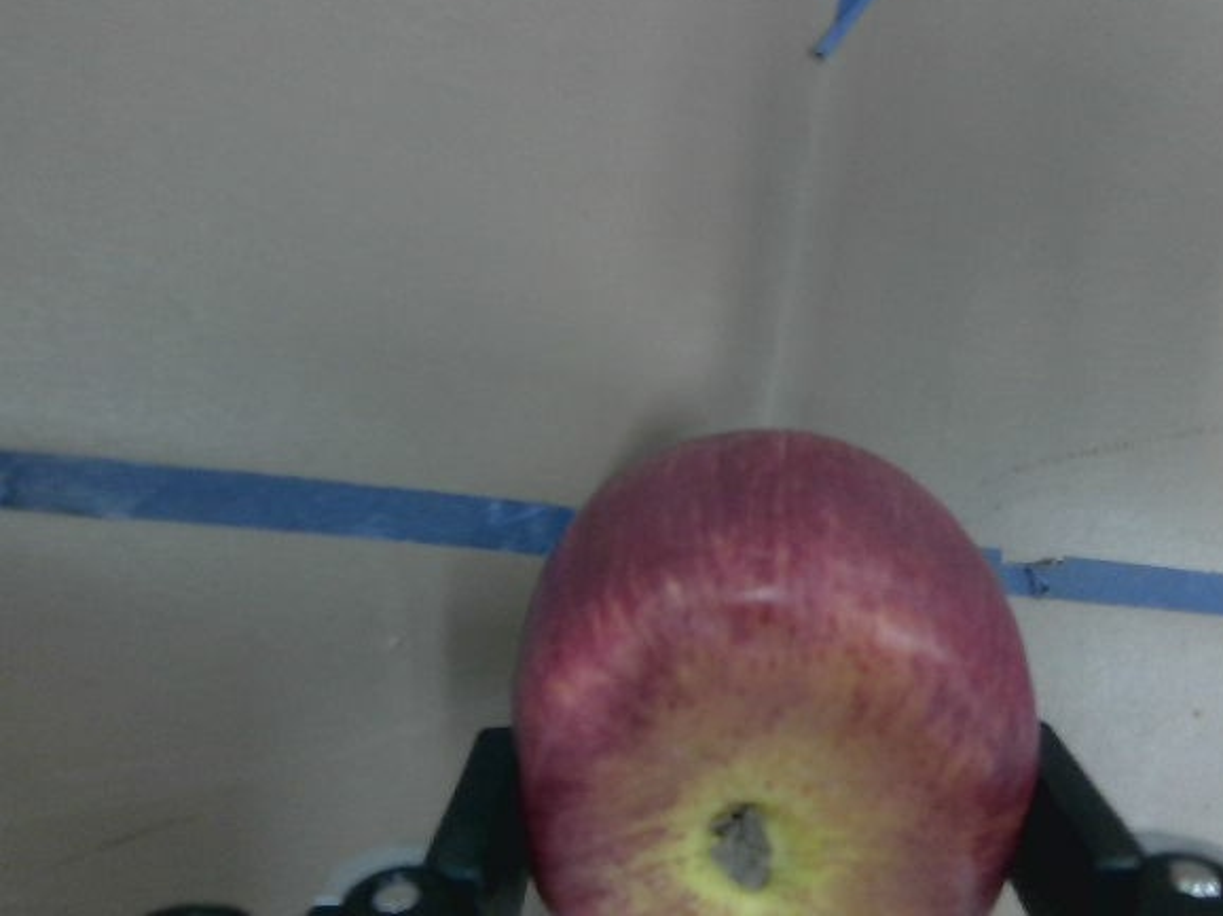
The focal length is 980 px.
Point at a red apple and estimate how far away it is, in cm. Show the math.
Location: (773, 699)
Edges: (519, 673), (1027, 673)
Size in pixels = 1027 - 519 = 508 px
Physical size ~ 7.5 cm
Depth = focal length * physical size / size in pixels = 980 * 7.5 / 508 = 14.5 cm
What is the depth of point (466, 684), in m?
0.187
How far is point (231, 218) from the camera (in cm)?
17.0
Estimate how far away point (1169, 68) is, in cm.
21.4
